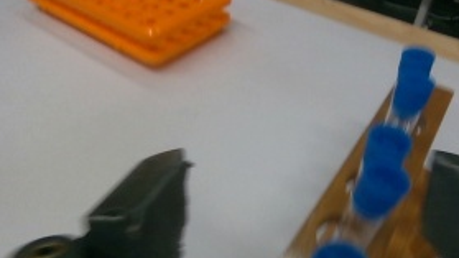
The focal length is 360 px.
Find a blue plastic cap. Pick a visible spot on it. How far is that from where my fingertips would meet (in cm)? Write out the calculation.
Where the fingertips would meet: at (297, 174), depth ≈ 11.2 cm
Blue plastic cap: at (389, 143), depth ≈ 13.2 cm
Ahead = object depth - fingertip depth = 13.2 - 11.2 = 2.0 cm
Right of the fingertips ≈ 3.5 cm
Down from the fingertips ≈ -1.0 cm
Distance = sqrt(ahead^2 + right^2 + down^2) = sqrt(2.0^2 + 3.5^2 + (-1.0)^2) = 4.2 cm
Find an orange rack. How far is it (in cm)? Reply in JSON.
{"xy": [147, 9], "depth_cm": 36.7}
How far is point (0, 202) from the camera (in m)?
0.254
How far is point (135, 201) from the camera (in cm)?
7.0
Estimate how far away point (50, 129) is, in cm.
30.7
